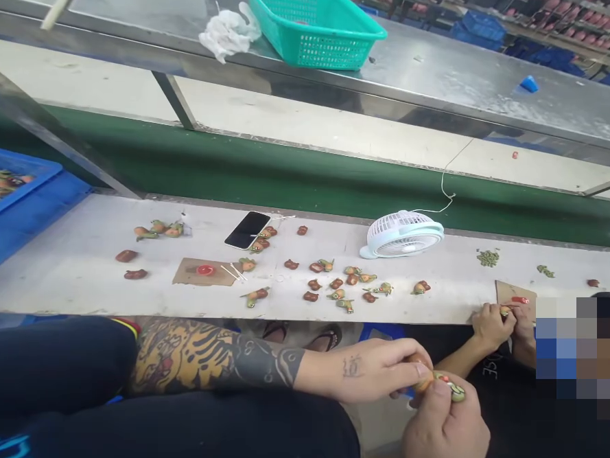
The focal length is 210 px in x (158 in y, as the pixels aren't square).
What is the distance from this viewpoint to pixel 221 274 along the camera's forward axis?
64.7 centimetres

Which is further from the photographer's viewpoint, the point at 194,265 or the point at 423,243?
the point at 194,265

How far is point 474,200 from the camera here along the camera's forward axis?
0.889 meters

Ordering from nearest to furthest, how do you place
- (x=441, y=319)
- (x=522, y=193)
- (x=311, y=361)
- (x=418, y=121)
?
(x=311, y=361), (x=418, y=121), (x=441, y=319), (x=522, y=193)

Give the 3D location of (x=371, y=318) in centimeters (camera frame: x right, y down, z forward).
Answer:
(19.2, 34.1, 58.6)

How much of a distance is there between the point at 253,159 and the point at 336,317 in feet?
2.575

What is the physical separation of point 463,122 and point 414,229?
29.8cm

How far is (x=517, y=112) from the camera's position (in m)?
0.315

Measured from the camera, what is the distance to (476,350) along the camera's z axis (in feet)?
1.679

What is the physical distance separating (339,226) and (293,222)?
155 millimetres

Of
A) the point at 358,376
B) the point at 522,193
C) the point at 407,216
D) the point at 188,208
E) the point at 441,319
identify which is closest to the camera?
the point at 358,376

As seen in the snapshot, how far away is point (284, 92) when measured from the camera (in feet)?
1.126

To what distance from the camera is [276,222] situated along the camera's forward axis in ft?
2.397

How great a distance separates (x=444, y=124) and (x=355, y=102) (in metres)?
0.165

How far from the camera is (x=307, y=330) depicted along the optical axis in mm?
1222

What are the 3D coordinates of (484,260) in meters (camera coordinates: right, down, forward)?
(0.681, 0.158, 0.705)

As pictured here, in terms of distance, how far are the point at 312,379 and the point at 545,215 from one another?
58.47 inches

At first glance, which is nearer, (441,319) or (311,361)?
(311,361)

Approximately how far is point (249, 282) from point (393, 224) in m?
0.450

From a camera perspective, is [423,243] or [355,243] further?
[355,243]

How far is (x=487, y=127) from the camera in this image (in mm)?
337

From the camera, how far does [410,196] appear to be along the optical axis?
2.732ft

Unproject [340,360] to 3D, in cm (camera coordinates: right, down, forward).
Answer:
(4.0, 19.1, 22.9)
